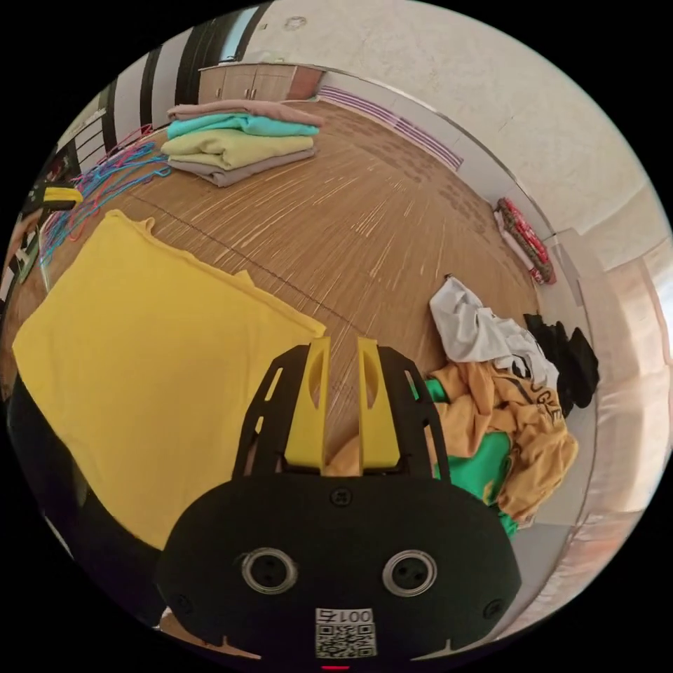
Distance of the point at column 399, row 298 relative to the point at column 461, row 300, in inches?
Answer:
7
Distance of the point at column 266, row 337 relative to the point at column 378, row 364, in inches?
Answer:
7
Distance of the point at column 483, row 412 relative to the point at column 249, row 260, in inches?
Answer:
17
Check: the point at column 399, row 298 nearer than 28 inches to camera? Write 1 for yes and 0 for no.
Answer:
1
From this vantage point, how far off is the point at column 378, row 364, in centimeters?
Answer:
10
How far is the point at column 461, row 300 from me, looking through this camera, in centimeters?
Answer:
39
